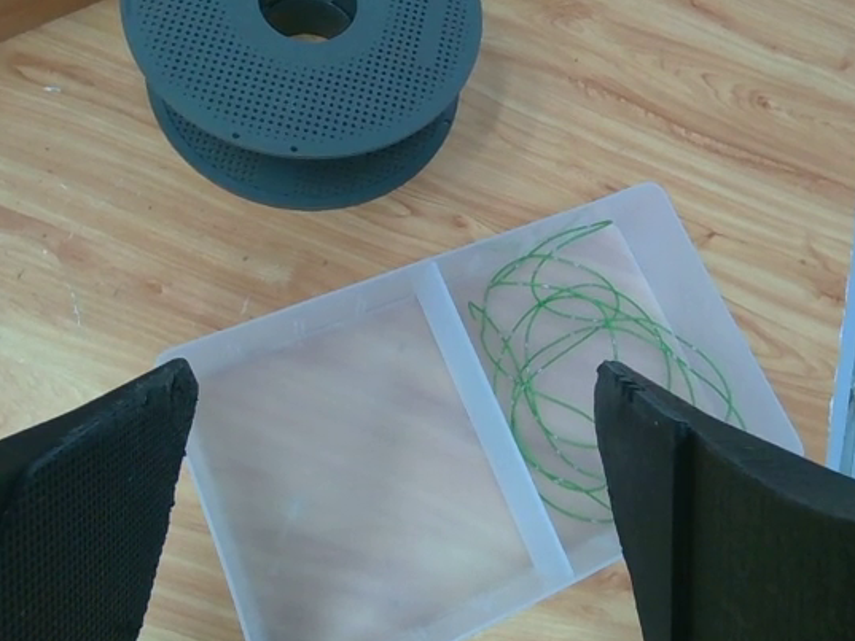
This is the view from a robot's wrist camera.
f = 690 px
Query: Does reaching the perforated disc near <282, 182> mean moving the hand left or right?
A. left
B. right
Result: A
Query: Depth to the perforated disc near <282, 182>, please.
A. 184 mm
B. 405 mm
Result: B
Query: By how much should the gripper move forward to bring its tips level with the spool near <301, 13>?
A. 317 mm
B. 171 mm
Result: A
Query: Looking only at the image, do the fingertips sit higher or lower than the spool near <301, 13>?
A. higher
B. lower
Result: B
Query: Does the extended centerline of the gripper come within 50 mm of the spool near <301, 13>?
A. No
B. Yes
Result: A
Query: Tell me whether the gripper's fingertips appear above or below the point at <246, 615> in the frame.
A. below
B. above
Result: B
